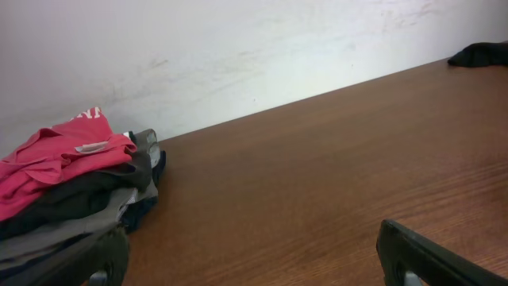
The red shirt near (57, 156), left or right of the fingertips, and how much? Left by 261 millimeters
What's the remaining forward stroke to the red shirt? Approx. 225 millimeters
